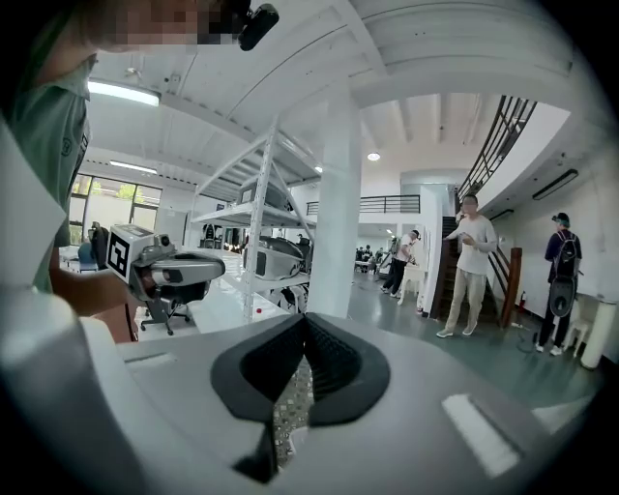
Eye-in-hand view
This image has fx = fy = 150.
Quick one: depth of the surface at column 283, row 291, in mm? I'd estimate 1695 mm.
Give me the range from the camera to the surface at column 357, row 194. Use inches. 40.9 in.
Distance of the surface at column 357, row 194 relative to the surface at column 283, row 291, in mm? roughly 1324 mm
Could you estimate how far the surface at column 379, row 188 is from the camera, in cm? 627.2 cm or so.
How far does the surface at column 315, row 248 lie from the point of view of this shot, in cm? About 100.2 cm.
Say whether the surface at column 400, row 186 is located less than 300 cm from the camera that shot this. nope
